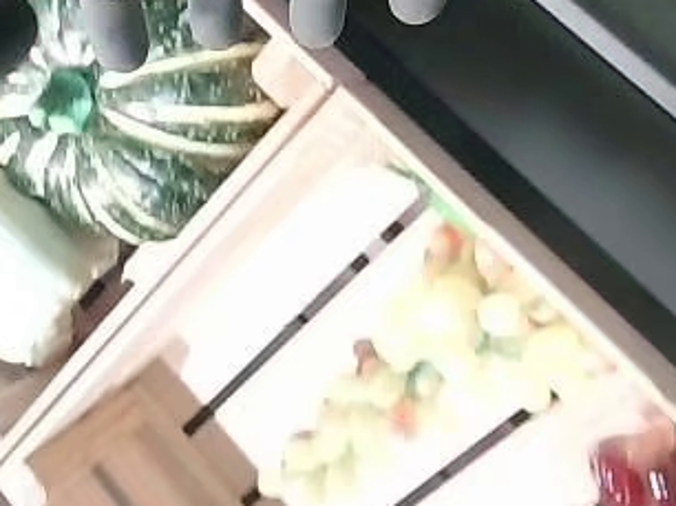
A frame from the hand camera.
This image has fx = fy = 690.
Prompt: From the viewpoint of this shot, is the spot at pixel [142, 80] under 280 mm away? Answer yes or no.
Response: No.

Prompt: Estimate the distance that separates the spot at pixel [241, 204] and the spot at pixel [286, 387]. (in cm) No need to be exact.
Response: 22 cm.

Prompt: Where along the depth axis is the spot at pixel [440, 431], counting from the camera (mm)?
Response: 534 mm.

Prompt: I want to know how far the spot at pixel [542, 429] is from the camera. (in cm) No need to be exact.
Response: 51 cm.

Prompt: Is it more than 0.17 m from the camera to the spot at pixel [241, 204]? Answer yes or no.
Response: Yes.

